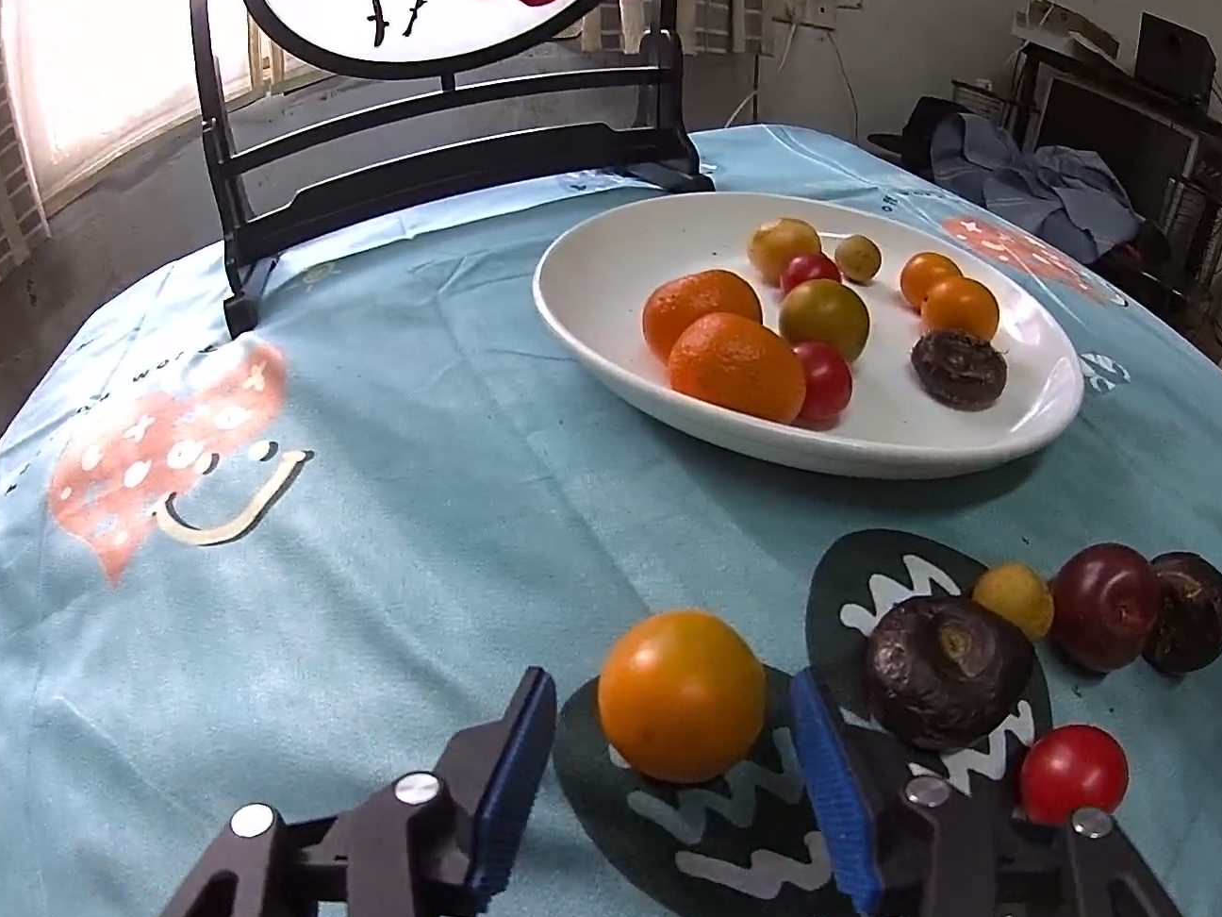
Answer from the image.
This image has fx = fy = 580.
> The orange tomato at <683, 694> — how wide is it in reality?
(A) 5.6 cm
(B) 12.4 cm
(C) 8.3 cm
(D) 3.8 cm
D
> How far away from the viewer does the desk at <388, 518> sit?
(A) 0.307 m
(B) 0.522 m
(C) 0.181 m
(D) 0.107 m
C
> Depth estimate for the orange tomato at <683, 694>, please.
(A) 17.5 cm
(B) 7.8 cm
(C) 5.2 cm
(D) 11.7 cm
D
